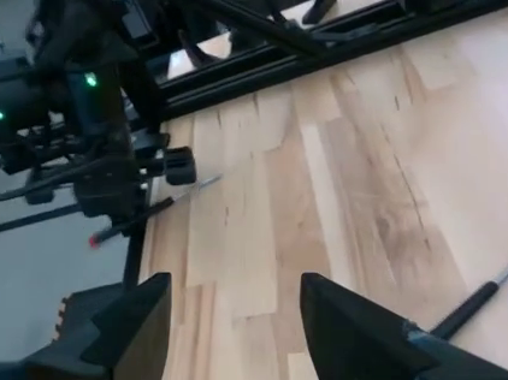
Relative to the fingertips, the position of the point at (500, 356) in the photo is lower.
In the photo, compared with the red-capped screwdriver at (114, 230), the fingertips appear lower.
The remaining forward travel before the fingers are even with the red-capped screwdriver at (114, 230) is 30.6 centimetres.
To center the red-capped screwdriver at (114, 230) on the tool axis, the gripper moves 10.6 centimetres to the left and 10.9 centimetres down.
